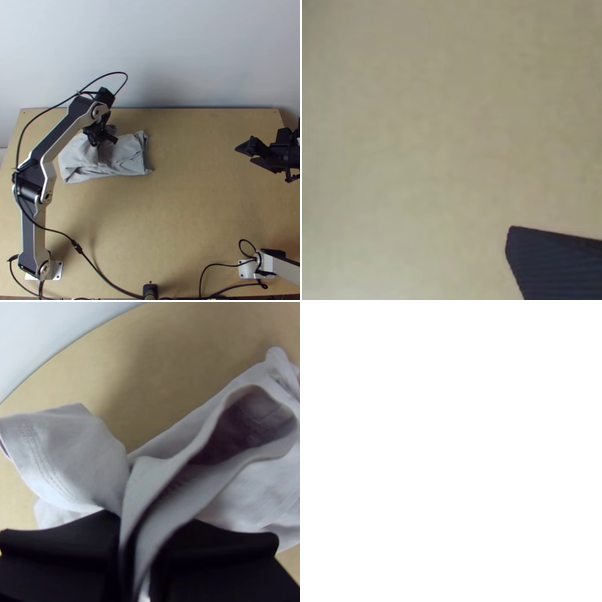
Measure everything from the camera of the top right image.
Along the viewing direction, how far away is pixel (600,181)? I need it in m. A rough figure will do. about 0.28 meters
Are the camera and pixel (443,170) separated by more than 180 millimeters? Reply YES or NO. YES
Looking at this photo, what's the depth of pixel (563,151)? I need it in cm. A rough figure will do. about 30 centimeters
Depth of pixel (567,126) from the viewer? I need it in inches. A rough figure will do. about 12 inches
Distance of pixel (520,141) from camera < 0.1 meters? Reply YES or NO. NO
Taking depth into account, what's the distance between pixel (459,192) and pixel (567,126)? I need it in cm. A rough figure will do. about 11 centimeters
